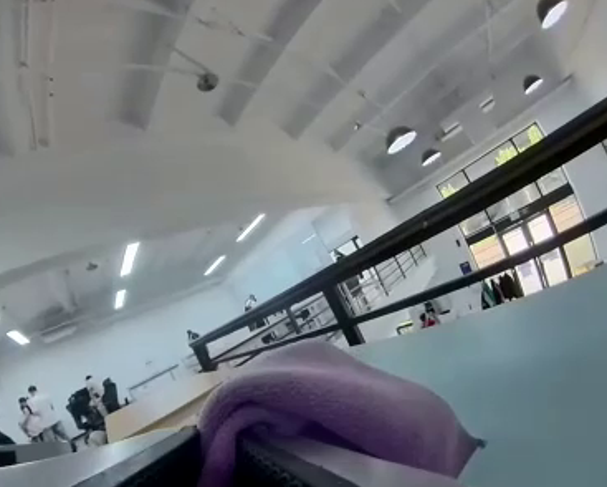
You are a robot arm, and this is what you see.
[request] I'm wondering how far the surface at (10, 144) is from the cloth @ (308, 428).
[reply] 10.0 feet
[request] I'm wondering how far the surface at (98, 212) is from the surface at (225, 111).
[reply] 8.4 feet
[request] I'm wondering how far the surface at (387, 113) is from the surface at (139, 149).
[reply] 15.9 feet
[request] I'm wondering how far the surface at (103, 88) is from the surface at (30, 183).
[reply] 4.0 feet
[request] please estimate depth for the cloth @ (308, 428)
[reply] 0.3 feet
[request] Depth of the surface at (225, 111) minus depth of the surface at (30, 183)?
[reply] 7.2 feet
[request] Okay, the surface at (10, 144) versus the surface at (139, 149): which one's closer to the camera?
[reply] The surface at (10, 144)
